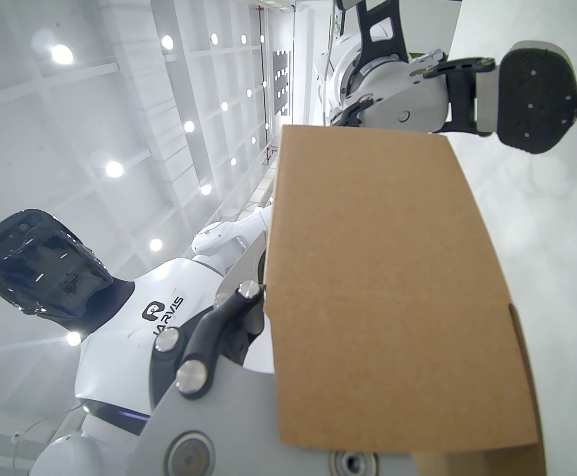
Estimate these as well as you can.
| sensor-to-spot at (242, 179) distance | 674 cm. |
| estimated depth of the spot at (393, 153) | 9 cm. |
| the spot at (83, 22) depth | 293 cm. |
